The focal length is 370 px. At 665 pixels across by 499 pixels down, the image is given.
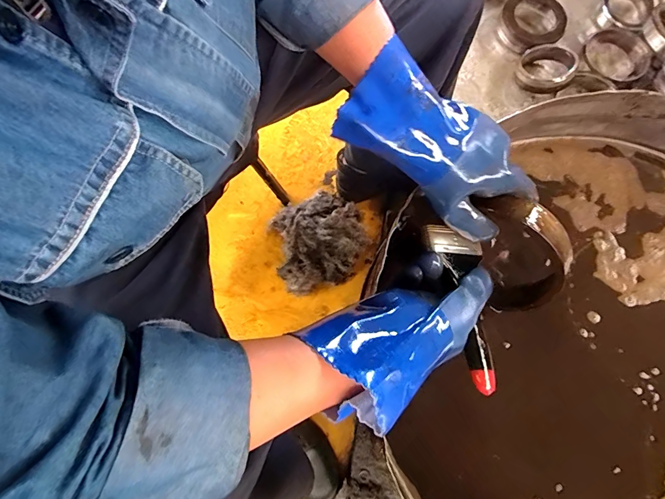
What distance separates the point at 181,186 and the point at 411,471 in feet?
1.229

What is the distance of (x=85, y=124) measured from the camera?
0.175 m

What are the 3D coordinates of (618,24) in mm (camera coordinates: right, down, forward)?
(643, -506, 841)

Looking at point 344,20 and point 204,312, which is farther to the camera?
point 204,312

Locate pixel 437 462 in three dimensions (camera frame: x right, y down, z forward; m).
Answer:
(0.114, 0.230, 0.404)

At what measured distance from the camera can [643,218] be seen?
46.8 centimetres

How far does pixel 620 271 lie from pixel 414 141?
0.323 meters

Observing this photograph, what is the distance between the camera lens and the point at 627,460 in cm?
39.9

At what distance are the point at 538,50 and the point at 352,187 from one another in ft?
1.756

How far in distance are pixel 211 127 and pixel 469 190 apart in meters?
0.231

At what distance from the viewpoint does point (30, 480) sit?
0.171 meters

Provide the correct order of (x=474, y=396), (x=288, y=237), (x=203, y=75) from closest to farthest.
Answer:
(x=203, y=75), (x=474, y=396), (x=288, y=237)

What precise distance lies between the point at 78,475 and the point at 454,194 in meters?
0.338

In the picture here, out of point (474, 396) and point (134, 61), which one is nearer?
point (134, 61)

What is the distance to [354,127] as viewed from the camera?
33.1cm

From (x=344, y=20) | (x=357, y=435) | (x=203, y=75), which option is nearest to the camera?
(x=203, y=75)

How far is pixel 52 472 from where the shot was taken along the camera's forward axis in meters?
0.175

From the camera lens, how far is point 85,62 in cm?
18.1

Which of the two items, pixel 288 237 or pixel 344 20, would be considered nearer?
pixel 344 20

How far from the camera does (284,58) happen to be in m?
0.425

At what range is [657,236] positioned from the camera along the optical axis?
0.462 metres

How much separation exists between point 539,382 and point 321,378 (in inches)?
11.68

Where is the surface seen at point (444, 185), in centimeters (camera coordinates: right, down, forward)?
(10.6, -6.0, 35.1)
